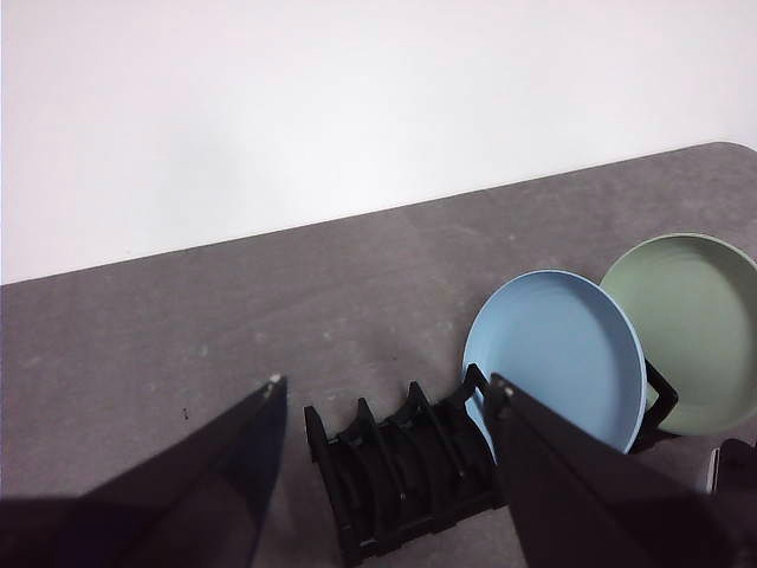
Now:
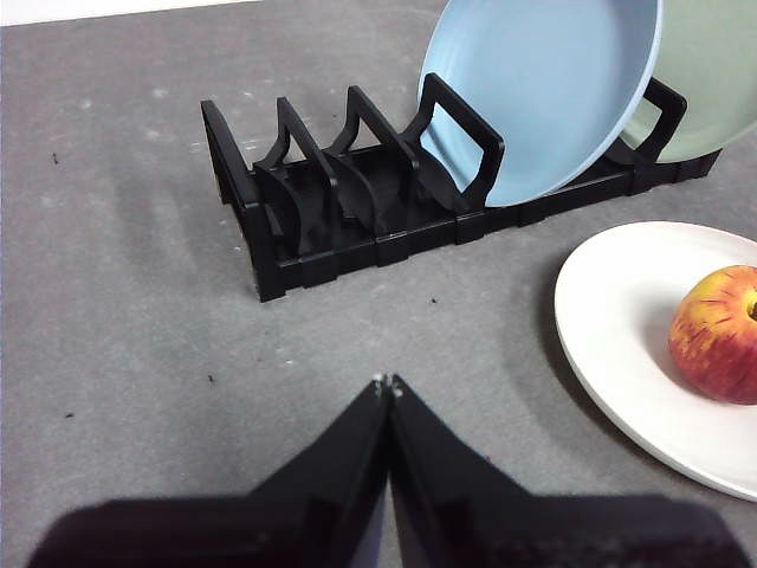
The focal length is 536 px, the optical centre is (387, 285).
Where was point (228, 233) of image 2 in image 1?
[318, 496]
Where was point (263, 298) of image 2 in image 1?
[346, 567]
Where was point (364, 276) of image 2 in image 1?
[422, 543]
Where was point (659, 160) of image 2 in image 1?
[660, 428]
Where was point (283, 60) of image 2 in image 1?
[353, 294]
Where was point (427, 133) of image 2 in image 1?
[470, 399]
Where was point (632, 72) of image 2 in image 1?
[625, 420]
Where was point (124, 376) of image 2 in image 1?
out of view
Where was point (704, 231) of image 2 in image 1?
hidden
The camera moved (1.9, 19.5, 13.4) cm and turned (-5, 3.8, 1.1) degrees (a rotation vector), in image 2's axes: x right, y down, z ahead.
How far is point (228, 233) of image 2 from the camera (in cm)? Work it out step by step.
Same point in image 1: (318, 496)
Lens distortion: small
Without the rotation = (318, 496) rotated by (5, -3.8, -1.1) degrees = (288, 447)
Shift in y = 447 - 233 = 214 px
Pixels from centre = 447 - 285 = 162 px
Depth = (focal length * move down - pixels from centre * move ahead) / shift = (536 * 19.5 - 162 * 13.4) / 214 = (10452 - 2170.8) / 214 = 8281.2 / 214 = 38.7 cm
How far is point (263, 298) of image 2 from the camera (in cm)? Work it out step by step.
Same point in image 1: (346, 567)
Lens distortion: small
Without the rotation = (346, 567) rotated by (5, -3.8, -1.1) degrees = (317, 512)
Shift in y = 512 - 298 = 214 px
Pixels from centre = 512 - 285 = 227 px
Depth = (focal length * move down - pixels from centre * move ahead) / shift = (536 * 19.5 - 227 * 13.4) / 214 = (10452 - 3041.8) / 214 = 7410.2 / 214 = 34.6 cm
